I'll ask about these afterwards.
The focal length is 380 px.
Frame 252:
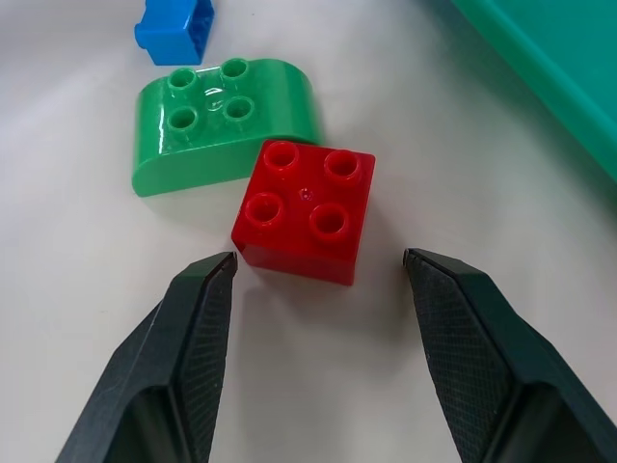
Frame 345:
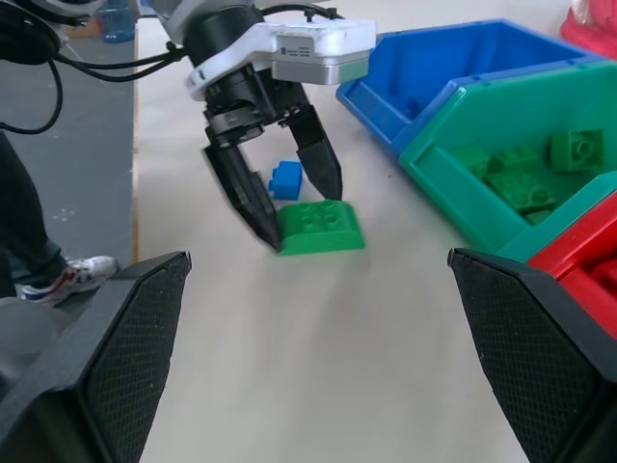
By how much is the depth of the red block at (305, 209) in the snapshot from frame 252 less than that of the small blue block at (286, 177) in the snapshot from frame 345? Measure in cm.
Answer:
19.2
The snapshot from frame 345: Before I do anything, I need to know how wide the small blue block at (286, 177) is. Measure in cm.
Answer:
2.4
